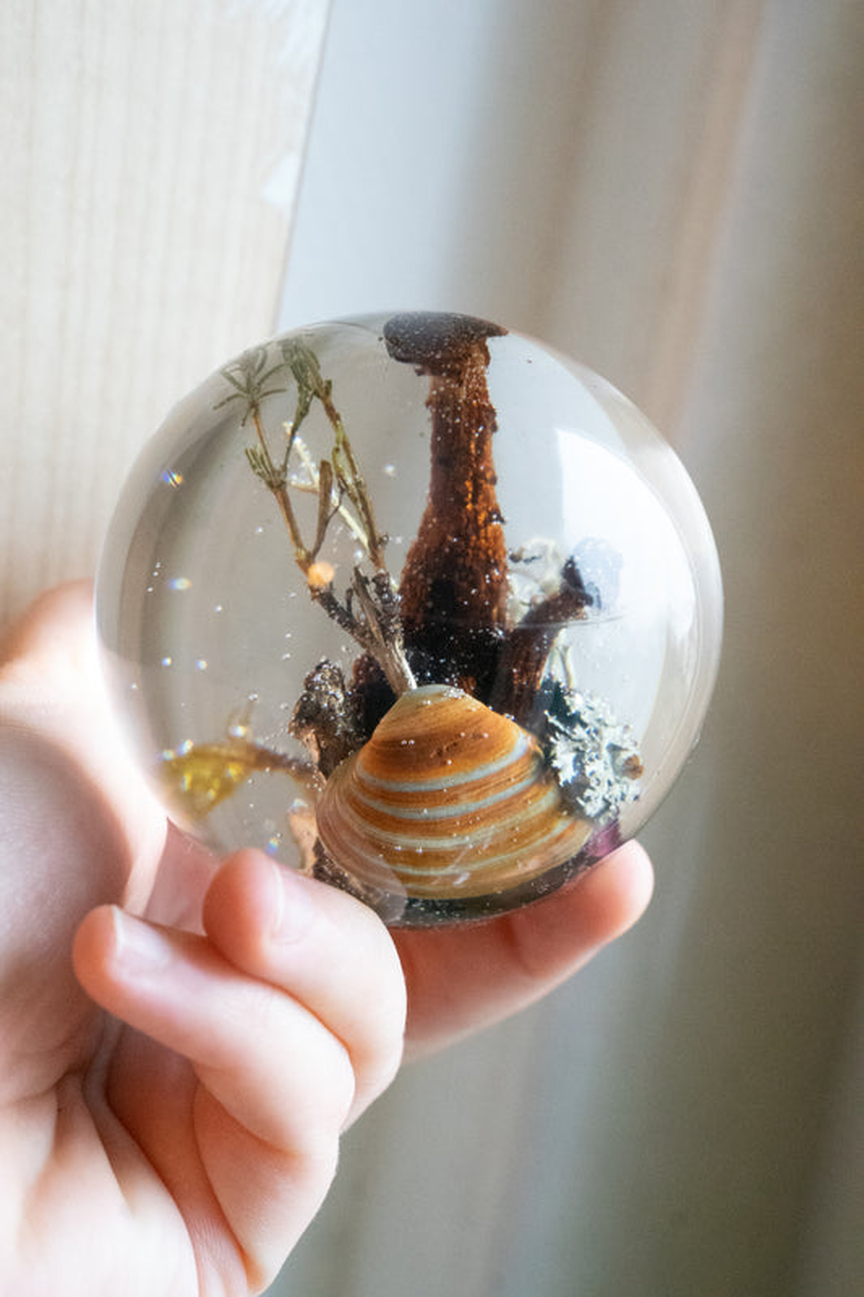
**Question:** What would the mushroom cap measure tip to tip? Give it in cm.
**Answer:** 1.4 cm

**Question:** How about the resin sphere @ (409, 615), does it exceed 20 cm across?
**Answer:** No

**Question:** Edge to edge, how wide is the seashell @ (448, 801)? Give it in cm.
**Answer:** 2.9 cm

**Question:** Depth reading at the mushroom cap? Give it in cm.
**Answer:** 19.1 cm

